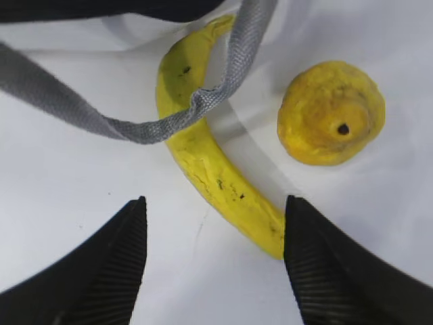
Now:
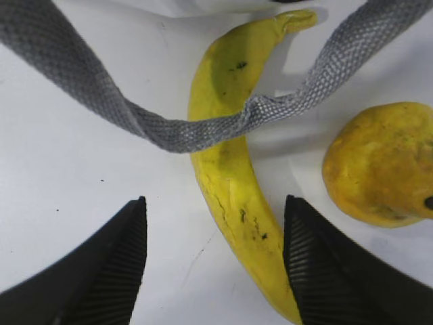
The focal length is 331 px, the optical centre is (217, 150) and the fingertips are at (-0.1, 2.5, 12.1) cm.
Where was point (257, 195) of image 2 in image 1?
[228, 165]
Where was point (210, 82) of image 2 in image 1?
[166, 90]
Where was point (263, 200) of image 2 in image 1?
[234, 168]
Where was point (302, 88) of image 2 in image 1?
[224, 76]
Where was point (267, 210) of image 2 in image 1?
[239, 175]
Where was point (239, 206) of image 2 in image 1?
[215, 177]
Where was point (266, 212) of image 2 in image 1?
[239, 177]
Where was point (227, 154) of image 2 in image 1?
[194, 139]
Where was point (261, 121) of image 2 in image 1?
[207, 108]
